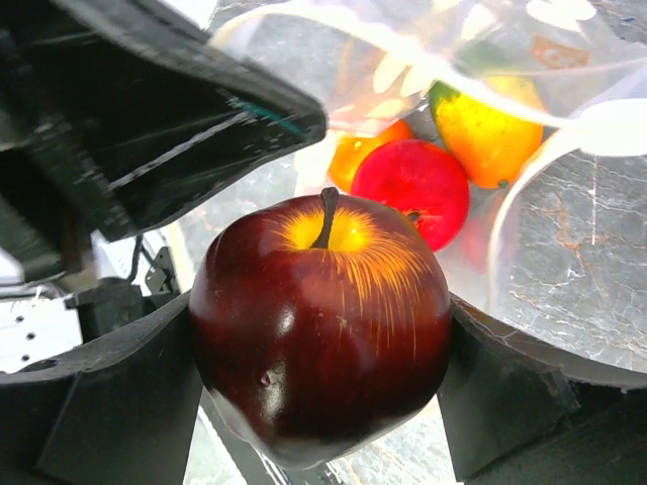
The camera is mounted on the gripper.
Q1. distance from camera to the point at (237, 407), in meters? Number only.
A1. 0.095

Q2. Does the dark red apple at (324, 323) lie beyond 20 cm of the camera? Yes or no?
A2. No.

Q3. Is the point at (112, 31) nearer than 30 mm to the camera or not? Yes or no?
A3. No.

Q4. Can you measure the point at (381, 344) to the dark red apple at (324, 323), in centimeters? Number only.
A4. 1.4

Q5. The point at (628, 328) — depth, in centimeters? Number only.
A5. 25.7

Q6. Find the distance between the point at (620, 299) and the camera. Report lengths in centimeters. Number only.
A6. 26.0

